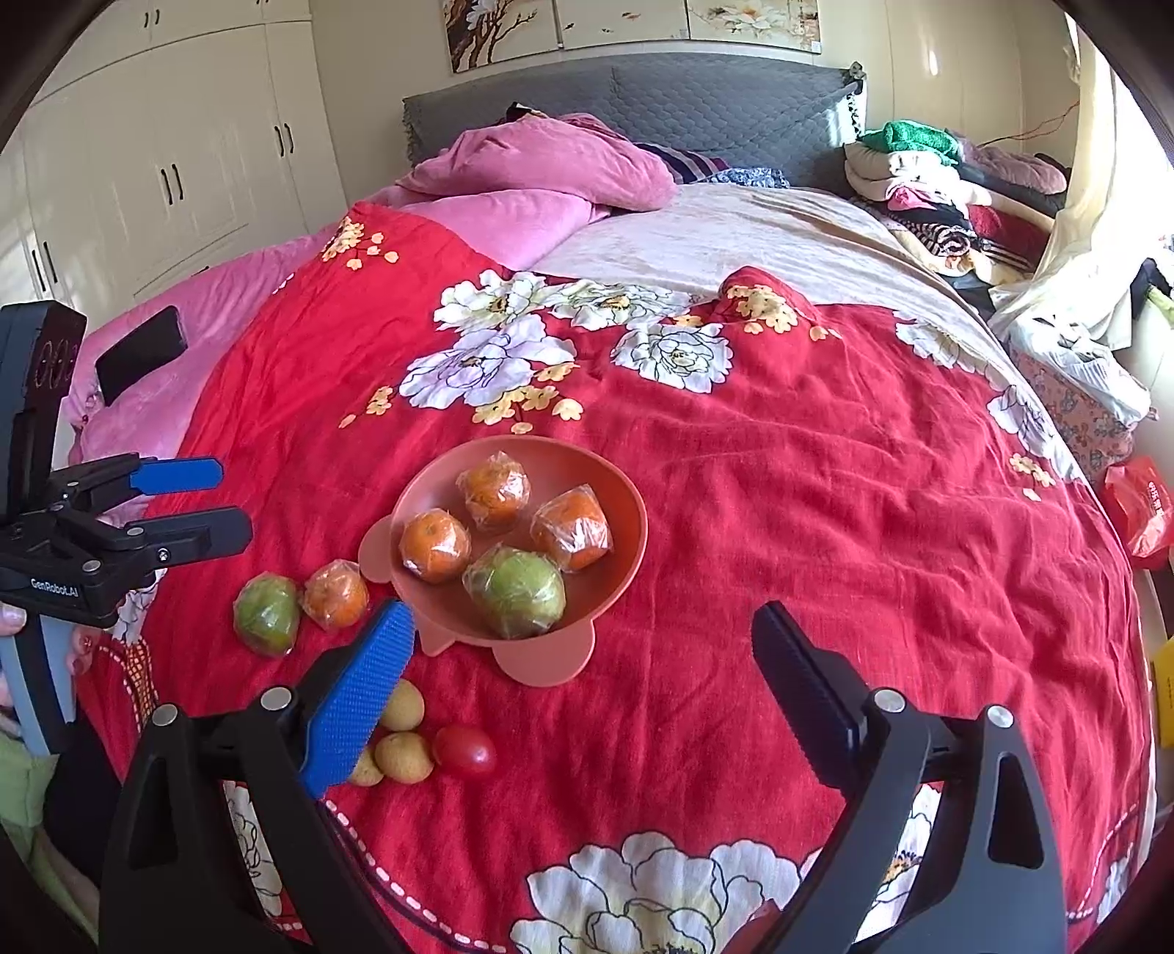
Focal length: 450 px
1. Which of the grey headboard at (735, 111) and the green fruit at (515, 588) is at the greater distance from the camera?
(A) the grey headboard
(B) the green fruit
(A)
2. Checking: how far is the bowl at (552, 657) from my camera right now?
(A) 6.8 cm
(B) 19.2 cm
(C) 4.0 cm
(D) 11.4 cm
(B)
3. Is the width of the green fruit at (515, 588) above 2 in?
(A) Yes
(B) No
(B)
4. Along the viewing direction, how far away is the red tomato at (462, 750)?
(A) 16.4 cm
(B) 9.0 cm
(A)
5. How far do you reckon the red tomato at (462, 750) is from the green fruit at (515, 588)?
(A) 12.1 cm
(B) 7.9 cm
(B)
